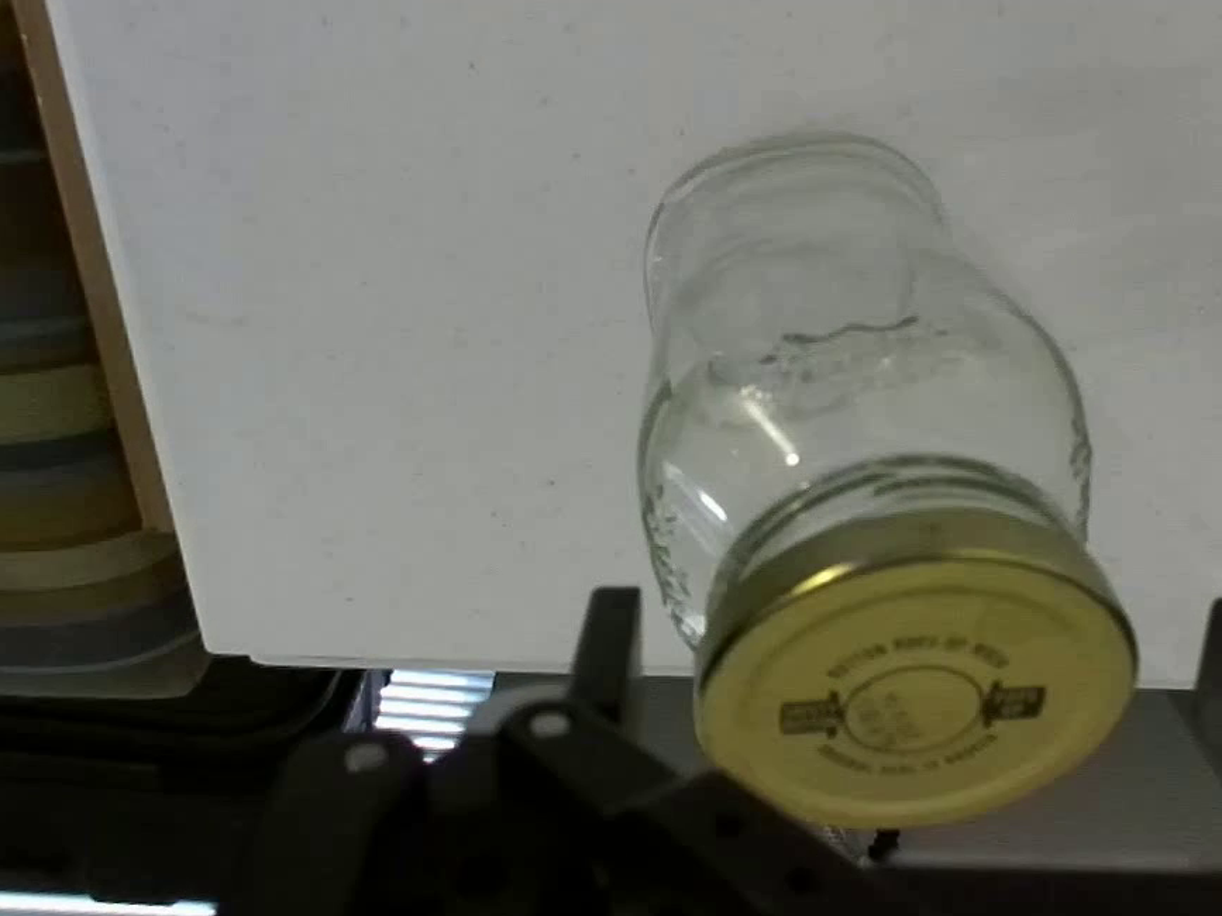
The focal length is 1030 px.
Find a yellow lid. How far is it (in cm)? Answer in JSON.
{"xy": [916, 660], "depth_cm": 14.8}
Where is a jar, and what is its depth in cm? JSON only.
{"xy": [891, 608], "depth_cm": 14.2}
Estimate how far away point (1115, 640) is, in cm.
15.0
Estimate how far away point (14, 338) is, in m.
0.346
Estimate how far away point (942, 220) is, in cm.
28.5
